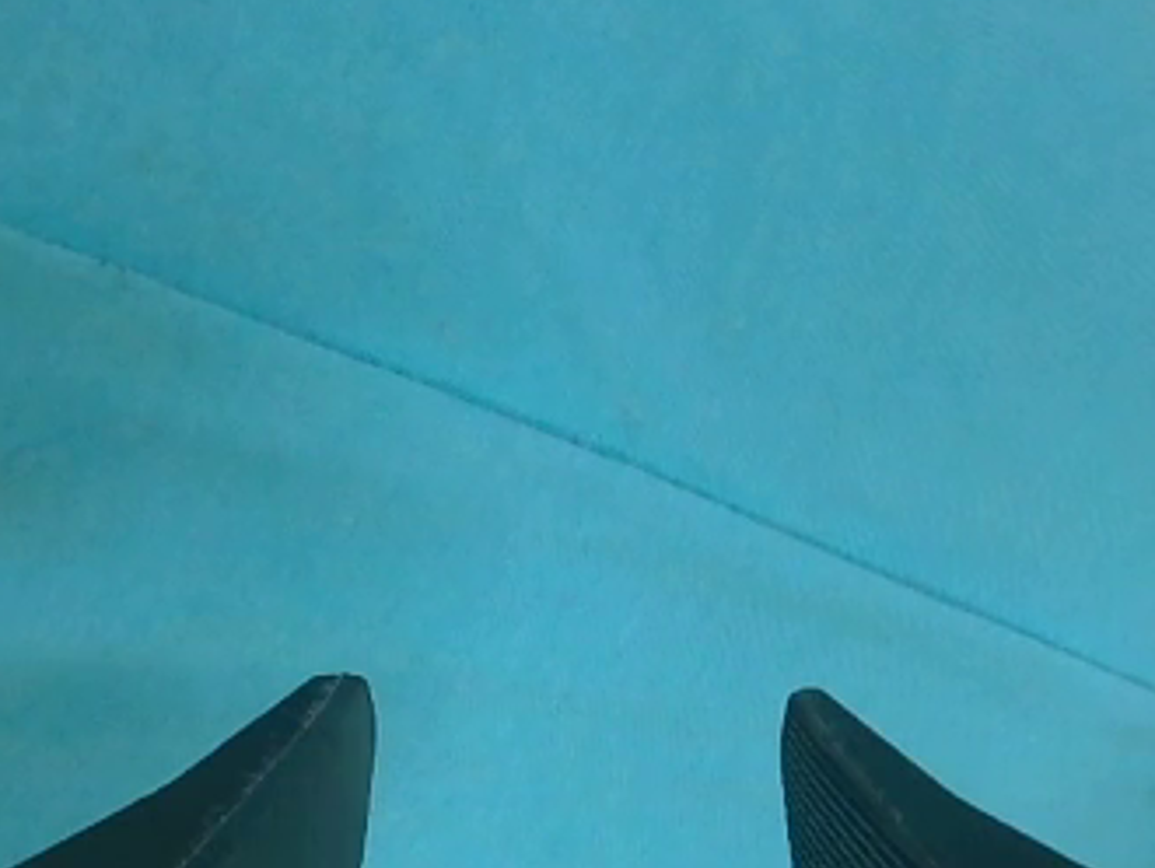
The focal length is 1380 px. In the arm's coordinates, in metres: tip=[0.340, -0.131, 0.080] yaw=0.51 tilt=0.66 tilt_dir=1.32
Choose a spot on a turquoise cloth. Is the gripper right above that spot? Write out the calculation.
Turquoise cloth: at (586, 218)
Going straight down, the gripper lands at: (365, 514)
Gap right in the picture ≈ 0.036 m
Gap up in the picture ≈ 0.040 m
Picture right, in the arm's axes = (cos(yaw), sin(yaw)) = (cos(0.51), sin(0.51)) = (0.873, 0.488)
Picture up, in the arm's axes = (-sin(yaw), cos(yaw)) = (-0.488, 0.873)
Move = gap right · picture right + gap up · picture up = 0.036 · (0.873, 0.488) + 0.040 · (-0.488, 0.873) = (0.012, 0.052) m
Goal = tip + move = (0.340, -0.131) + (0.012, 0.052) = (0.352, -0.079) m
Distance to move = √(0.012² + 0.052²) = 0.053 m
Lined up (within 0.02 m)? 0.053 ≥ 0.02, so no
